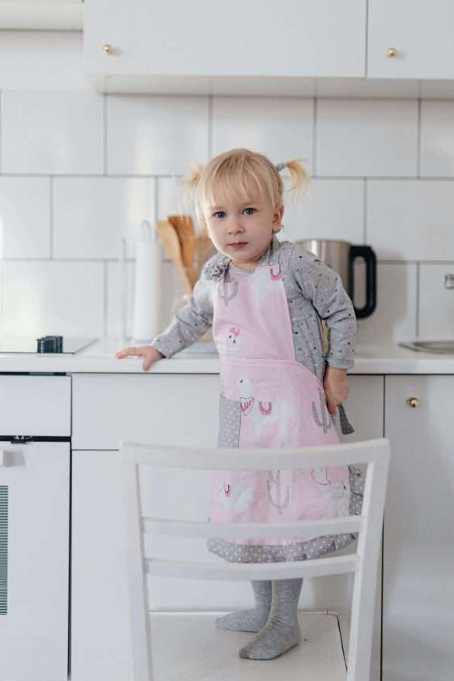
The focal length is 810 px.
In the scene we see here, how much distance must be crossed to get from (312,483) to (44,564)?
0.52m

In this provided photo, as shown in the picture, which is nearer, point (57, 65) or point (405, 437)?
point (405, 437)

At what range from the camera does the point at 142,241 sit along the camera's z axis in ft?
5.81

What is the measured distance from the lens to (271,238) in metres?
1.40

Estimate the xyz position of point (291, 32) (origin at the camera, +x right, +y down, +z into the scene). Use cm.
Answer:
(13, -62, 163)

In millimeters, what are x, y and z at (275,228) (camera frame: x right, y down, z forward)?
(83, -191, 1386)

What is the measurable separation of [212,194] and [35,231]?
0.75 m

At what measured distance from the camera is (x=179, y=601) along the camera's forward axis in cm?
151

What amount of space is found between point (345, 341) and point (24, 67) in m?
1.09

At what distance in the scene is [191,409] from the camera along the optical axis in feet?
4.85

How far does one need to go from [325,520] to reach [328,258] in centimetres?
93

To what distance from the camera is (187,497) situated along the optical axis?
1489 millimetres

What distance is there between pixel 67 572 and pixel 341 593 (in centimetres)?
51

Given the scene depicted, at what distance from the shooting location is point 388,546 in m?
1.53

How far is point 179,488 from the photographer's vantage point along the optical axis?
4.88 feet

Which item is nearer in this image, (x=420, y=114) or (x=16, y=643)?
(x=16, y=643)

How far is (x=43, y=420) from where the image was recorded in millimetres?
1467

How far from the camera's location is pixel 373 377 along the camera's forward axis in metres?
1.50

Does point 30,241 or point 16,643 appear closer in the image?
point 16,643

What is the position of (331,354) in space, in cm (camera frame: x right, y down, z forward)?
(18, 2, 138)

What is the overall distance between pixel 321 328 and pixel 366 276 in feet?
1.67
